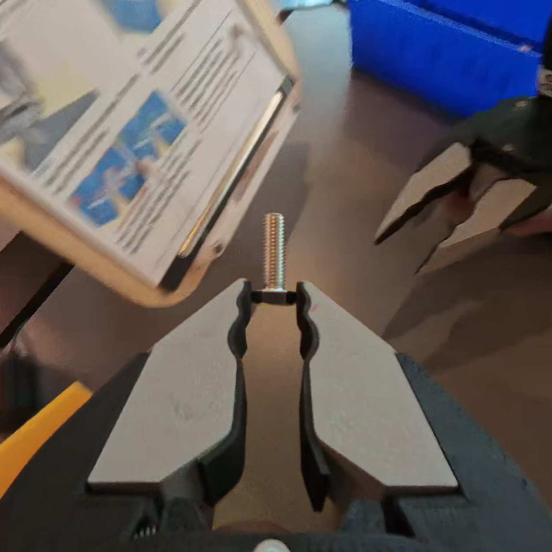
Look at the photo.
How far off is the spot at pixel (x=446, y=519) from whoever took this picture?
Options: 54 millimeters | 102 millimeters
54 millimeters
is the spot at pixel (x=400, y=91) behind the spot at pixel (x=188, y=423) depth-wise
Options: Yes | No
Yes
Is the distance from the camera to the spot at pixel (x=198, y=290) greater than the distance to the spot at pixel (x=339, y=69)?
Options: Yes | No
No
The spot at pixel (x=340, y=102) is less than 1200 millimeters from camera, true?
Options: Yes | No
Yes
